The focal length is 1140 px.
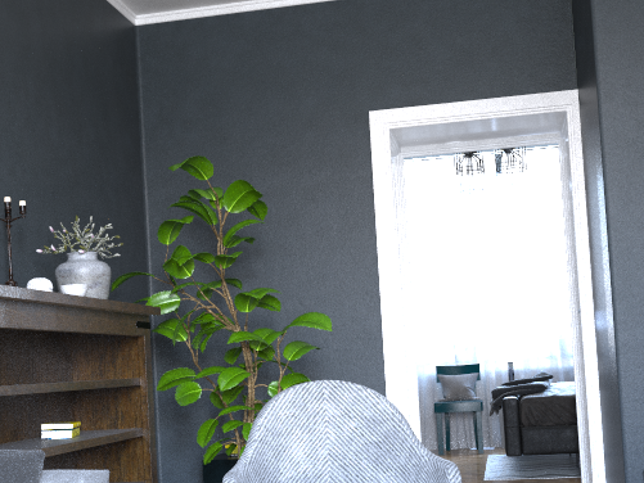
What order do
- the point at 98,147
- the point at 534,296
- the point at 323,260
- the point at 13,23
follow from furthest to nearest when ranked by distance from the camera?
the point at 534,296, the point at 323,260, the point at 98,147, the point at 13,23

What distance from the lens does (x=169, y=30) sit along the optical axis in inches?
268

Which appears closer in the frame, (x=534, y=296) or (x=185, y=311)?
(x=185, y=311)

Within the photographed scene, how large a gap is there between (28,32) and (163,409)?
242 cm

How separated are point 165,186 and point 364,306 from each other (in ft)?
4.52

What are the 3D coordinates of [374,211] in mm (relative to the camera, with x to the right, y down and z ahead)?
(294, -168, 6511)

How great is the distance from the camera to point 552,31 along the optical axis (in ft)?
21.2

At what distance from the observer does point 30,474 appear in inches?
117

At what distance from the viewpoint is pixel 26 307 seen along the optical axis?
12.7 ft

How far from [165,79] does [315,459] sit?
155 inches

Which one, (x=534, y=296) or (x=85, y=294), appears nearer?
(x=85, y=294)

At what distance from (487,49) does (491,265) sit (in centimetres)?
460

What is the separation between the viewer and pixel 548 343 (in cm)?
1074

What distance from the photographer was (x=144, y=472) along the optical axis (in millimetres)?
5085

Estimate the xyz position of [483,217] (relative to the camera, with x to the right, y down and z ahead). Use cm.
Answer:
(152, -22, 1092)

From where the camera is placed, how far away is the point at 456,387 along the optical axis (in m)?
10.5

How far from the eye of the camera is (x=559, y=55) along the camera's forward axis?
6.44 metres

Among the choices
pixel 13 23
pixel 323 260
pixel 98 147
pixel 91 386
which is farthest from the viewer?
pixel 323 260

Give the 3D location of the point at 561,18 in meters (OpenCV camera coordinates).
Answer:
(1.30, -1.22, 6.46)

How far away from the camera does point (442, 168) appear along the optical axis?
11.1m

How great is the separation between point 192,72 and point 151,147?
0.50 metres

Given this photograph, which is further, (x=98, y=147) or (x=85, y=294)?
(x=98, y=147)

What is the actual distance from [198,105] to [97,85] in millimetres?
817
